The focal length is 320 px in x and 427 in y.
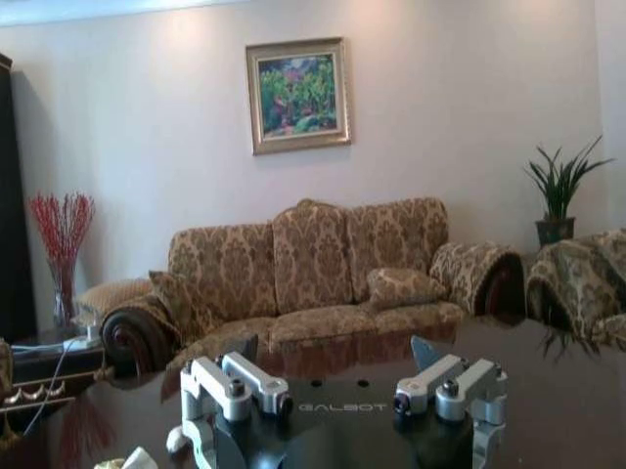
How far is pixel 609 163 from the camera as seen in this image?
2635 millimetres

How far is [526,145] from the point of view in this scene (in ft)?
8.534

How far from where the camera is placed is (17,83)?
96.45 inches

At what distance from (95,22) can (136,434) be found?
8.802 feet

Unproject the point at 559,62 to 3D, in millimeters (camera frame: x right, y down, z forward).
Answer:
(2034, -1111, 2636)

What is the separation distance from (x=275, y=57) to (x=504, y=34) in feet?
6.186

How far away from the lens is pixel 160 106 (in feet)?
8.214

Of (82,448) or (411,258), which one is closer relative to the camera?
(82,448)

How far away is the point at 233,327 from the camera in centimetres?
191.5

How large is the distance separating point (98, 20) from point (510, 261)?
10.407 ft

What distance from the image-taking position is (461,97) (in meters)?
2.577

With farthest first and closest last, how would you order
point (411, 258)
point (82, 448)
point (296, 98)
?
point (296, 98) > point (411, 258) > point (82, 448)

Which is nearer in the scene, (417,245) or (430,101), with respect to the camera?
(417,245)

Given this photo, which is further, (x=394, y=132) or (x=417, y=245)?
(x=394, y=132)

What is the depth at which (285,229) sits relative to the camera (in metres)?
2.311

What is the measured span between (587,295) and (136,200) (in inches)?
111.50

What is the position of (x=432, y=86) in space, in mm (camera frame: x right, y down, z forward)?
(946, -931, 2571)

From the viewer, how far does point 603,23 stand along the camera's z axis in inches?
101.54

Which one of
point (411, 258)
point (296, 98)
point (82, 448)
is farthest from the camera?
point (296, 98)

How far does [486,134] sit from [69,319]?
3.367 m

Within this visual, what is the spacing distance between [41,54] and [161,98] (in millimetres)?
950

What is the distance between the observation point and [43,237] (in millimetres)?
2265

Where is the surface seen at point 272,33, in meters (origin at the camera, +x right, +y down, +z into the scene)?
(-0.350, -1.243, 2.554)
